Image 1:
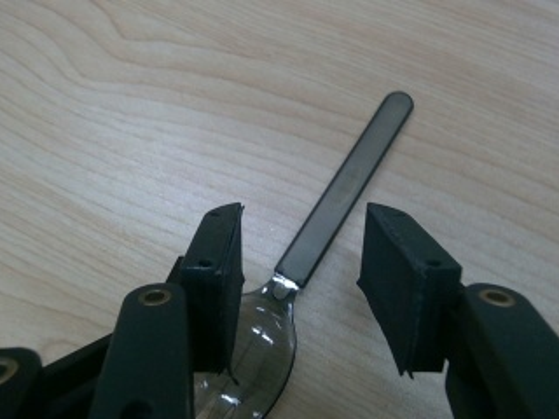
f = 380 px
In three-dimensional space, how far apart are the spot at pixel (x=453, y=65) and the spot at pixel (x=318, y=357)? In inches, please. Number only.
4.8
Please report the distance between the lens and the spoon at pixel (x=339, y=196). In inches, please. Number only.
5.0
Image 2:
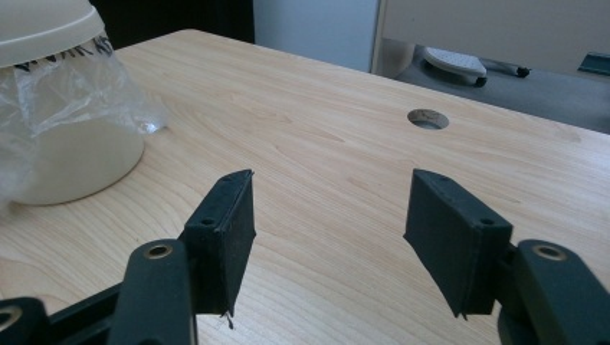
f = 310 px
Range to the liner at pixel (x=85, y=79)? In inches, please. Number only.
9.3
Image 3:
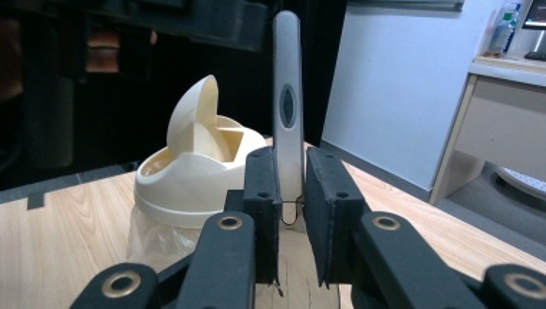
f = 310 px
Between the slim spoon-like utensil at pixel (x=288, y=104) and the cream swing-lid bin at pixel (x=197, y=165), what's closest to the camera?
slim spoon-like utensil
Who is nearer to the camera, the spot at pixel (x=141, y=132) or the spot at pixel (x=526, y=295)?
spot at pixel (x=526, y=295)
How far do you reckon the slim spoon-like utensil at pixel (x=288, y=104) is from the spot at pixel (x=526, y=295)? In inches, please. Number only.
3.2
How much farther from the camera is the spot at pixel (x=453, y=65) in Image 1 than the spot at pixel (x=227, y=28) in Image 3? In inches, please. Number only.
1.1
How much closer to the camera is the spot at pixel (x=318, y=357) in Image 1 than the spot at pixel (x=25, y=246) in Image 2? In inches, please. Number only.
4.9
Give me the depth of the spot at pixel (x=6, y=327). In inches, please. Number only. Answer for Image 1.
4.9
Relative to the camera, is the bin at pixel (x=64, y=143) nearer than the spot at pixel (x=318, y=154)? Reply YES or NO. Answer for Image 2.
YES.
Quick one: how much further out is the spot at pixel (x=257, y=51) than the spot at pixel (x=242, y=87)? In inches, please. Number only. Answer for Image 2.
4.4
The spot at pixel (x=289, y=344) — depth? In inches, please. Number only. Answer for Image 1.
4.5
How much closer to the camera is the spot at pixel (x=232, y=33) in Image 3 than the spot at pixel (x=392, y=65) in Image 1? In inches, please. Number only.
1.1
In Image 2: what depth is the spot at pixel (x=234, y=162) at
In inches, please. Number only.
12.5
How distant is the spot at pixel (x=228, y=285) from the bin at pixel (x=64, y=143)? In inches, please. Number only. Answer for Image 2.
9.4
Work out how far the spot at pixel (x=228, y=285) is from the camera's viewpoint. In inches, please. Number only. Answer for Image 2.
2.9
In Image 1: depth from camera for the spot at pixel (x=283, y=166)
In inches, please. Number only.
5.5
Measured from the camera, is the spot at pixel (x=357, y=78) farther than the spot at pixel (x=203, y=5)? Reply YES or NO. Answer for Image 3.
YES.
